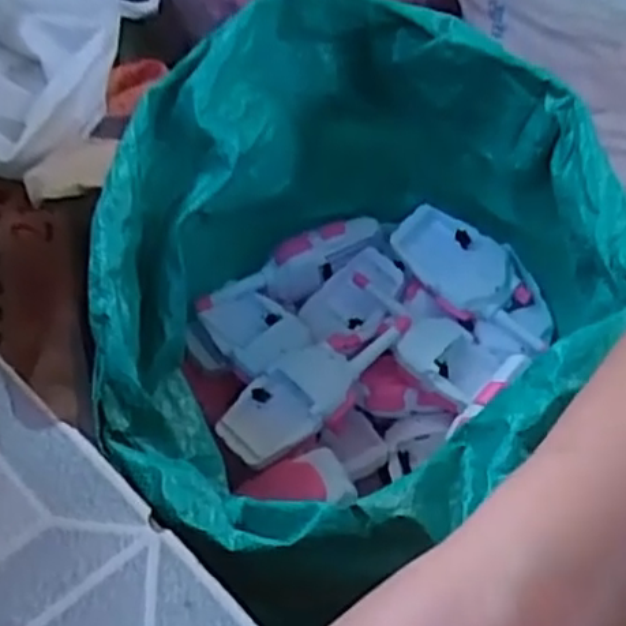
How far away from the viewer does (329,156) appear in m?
0.747

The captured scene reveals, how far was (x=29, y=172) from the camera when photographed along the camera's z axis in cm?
84.6

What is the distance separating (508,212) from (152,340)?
281mm

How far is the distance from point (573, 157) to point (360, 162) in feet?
0.745

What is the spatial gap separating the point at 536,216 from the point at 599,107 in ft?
1.648

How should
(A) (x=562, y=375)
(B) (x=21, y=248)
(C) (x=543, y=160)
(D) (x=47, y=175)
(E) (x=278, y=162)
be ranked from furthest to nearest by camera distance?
1. (B) (x=21, y=248)
2. (D) (x=47, y=175)
3. (E) (x=278, y=162)
4. (C) (x=543, y=160)
5. (A) (x=562, y=375)

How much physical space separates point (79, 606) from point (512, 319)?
468 millimetres

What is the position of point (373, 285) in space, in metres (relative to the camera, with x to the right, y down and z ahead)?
(0.053, -0.021, 0.732)

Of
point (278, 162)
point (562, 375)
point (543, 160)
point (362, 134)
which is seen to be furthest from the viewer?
point (362, 134)

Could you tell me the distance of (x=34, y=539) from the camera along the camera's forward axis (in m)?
0.328

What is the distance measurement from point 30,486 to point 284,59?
0.412 meters

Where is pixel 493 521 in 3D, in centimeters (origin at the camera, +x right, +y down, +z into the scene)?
(5.2, 6.1, 23.7)

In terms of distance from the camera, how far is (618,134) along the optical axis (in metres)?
1.072

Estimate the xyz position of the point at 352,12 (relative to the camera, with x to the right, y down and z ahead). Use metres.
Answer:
(0.031, -0.202, 0.621)

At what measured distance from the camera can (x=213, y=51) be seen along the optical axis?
0.602 meters

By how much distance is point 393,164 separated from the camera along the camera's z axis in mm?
742

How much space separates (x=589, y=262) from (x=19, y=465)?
37.6 centimetres

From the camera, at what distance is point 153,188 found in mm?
605

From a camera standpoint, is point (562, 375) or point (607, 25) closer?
point (562, 375)

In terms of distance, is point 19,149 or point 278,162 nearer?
point 278,162

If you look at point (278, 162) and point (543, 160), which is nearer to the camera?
point (543, 160)

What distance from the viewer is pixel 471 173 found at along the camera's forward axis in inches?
26.12

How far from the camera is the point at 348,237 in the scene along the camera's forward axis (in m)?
0.751
